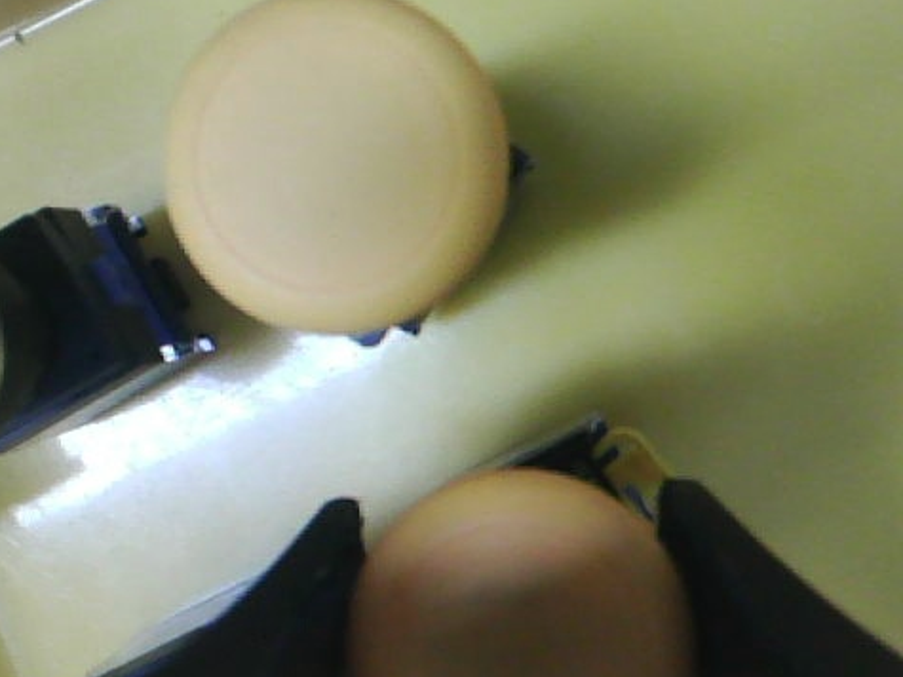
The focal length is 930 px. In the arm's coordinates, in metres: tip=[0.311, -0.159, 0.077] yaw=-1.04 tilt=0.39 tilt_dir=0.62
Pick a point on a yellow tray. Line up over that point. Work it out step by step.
Yellow tray: at (806, 244)
Where the gripper would land: (527, 563)
Error right in the image: about 0.052 m
Error up in the image: about 0.045 m
Image right, in the arm's axes = (cos(yaw), sin(yaw)) = (cos(-1.04), sin(-1.04)) = (0.506, -0.862)
Image up, in the arm's axes = (-sin(yaw), cos(yaw)) = (0.862, 0.506)
Move = error right * image right + error up * image up = 0.052 * (0.506, -0.862) + 0.045 * (0.862, 0.506) = (0.065, -0.022) m
Target = tip + move = (0.311, -0.159) + (0.065, -0.022) = (0.376, -0.181) m
Distance to move = sqrt(0.065^2 + (-0.022)^2) = 0.069 m
Lined up before moving (within 0.02 m)? 0.069 >= 0.02, so no
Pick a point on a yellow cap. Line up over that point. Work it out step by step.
Yellow cap: at (339, 143)
Where the gripper would land: (527, 563)
Error right in the image: about -0.018 m
Error up in the image: about 0.050 m
Image right, in the arm's axes = (cos(yaw), sin(yaw)) = (cos(-1.04), sin(-1.04)) = (0.506, -0.862)
Image up, in the arm's axes = (-sin(yaw), cos(yaw)) = (0.862, 0.506)
Move = error right * image right + error up * image up = -0.018 * (0.506, -0.862) + 0.050 * (0.862, 0.506) = (0.034, 0.041) m
Target = tip + move = (0.311, -0.159) + (0.034, 0.041) = (0.345, -0.118) m
Distance to move = sqrt(0.034^2 + 0.041^2) = 0.053 m
Lined up before moving (within 0.02 m)? 0.053 >= 0.02, so no
